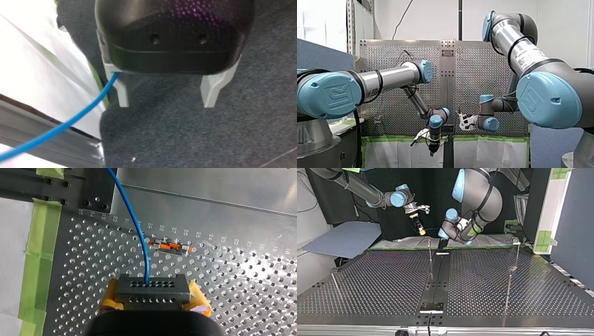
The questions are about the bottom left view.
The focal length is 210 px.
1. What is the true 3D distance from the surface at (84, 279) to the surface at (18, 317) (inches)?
Approx. 6in.
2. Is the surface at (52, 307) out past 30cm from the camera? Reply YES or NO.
YES.
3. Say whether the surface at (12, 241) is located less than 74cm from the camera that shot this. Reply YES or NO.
YES.
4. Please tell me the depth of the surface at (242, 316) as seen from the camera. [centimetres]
Approx. 34cm.
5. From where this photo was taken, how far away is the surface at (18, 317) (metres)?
Approx. 0.38m.
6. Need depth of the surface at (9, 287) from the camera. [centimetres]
Approx. 38cm.
